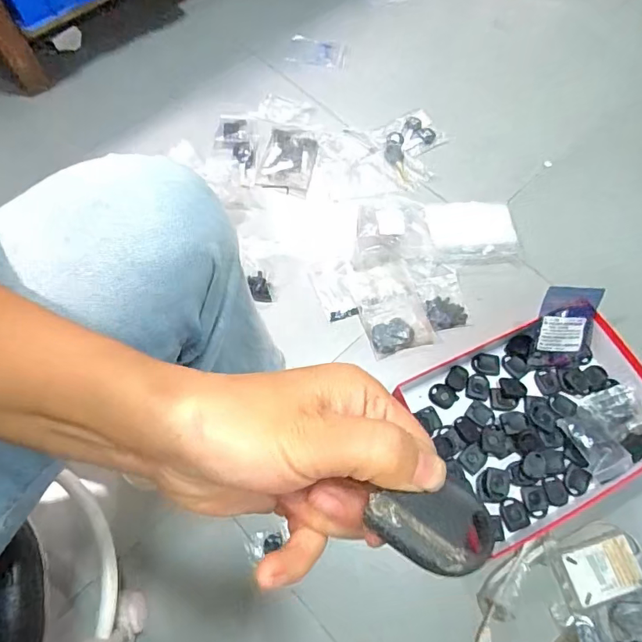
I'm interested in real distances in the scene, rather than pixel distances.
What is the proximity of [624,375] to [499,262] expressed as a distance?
24.1 centimetres

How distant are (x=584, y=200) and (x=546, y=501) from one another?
21.06 inches

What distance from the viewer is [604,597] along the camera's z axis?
0.559 m

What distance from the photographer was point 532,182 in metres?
0.831

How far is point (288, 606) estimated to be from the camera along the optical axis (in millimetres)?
562

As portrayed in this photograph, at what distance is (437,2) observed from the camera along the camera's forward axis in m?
0.985

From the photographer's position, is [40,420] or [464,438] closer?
[40,420]

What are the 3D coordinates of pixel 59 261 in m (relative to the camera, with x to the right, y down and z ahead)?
(-0.129, -0.029, 0.229)

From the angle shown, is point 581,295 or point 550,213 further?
point 550,213

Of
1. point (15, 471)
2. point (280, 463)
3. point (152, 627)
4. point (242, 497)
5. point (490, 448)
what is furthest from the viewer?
point (490, 448)

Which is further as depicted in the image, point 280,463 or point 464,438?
point 464,438

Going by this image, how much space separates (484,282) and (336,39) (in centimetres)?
63.8

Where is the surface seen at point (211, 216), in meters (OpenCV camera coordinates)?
(-0.061, -0.058, 0.258)

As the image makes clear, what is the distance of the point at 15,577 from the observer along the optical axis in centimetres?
36.8

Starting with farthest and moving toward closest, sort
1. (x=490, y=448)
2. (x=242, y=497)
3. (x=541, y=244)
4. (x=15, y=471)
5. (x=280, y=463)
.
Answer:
(x=541, y=244)
(x=490, y=448)
(x=15, y=471)
(x=242, y=497)
(x=280, y=463)

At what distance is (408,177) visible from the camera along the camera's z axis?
0.830 metres

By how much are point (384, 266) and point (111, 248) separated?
0.548m

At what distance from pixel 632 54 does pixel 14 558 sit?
1.258 meters

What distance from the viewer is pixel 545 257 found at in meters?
0.781

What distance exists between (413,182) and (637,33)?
1.988 ft

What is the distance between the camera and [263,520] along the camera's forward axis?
59.8 cm

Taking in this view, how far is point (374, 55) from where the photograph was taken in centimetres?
96.4

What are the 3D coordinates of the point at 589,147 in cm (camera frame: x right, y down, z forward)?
(50.1, -32.4, 86.8)
